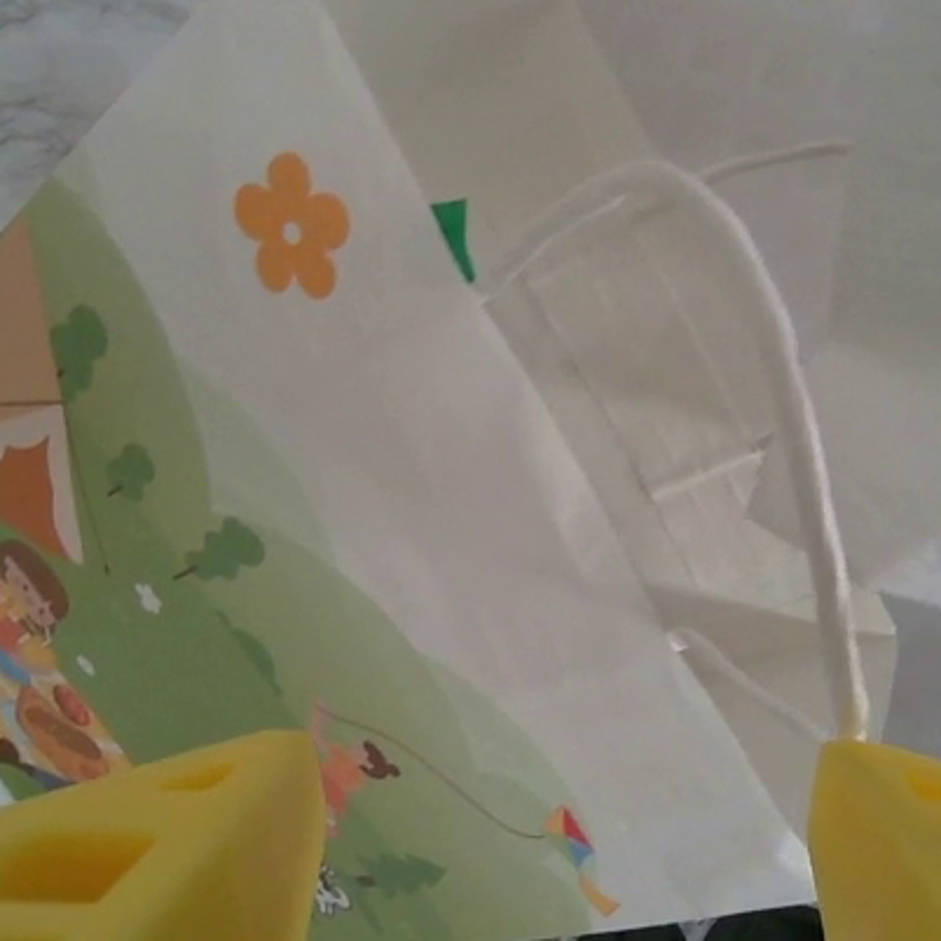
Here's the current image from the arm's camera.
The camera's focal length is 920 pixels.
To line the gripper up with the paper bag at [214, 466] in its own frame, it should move 7.9 cm to the left and 2.0 cm down.
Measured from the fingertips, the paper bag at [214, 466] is 13.5 cm away.
